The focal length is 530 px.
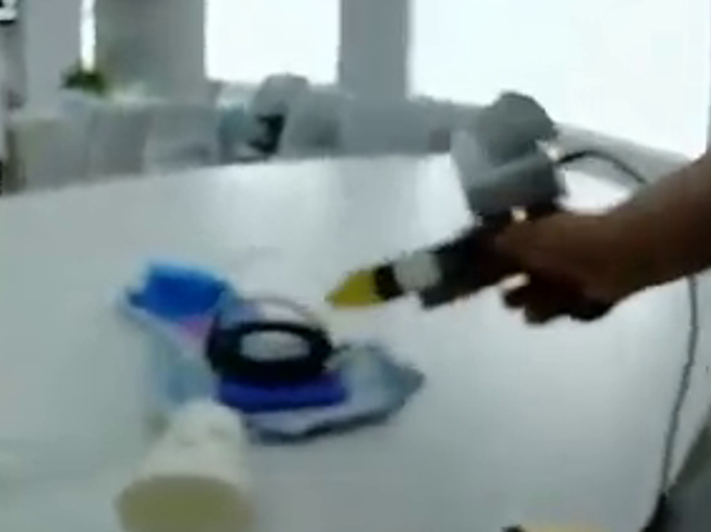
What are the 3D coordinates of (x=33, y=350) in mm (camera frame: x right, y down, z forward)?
(-299, 77, 431)

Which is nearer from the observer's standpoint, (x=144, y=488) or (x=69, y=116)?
(x=144, y=488)

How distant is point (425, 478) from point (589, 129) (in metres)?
2.45

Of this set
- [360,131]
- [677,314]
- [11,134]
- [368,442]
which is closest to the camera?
[368,442]

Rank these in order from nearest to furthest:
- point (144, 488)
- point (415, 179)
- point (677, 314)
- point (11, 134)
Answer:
1. point (144, 488)
2. point (677, 314)
3. point (415, 179)
4. point (11, 134)

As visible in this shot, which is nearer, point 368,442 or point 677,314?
point 368,442

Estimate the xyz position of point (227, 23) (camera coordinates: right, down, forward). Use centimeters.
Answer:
(-102.1, -216.7, 429.4)

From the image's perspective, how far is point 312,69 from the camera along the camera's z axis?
12.265 ft

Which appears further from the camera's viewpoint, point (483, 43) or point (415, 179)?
point (483, 43)

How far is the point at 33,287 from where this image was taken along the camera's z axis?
0.56m

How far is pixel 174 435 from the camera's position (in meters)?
0.28

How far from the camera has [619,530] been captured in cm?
31.4

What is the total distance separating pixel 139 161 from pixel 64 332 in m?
1.54

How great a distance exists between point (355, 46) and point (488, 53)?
0.99 meters

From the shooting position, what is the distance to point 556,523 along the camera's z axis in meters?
0.32

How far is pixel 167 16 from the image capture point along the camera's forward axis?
4.85m

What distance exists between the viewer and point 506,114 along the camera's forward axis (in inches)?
12.60

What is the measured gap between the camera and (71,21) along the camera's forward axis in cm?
481.4

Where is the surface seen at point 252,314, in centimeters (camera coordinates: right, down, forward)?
(-10.2, 4.9, 52.4)

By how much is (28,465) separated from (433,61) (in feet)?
10.00

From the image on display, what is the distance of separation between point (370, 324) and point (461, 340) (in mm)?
100

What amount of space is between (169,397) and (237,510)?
0.15 metres

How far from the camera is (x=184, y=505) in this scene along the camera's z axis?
0.801ft
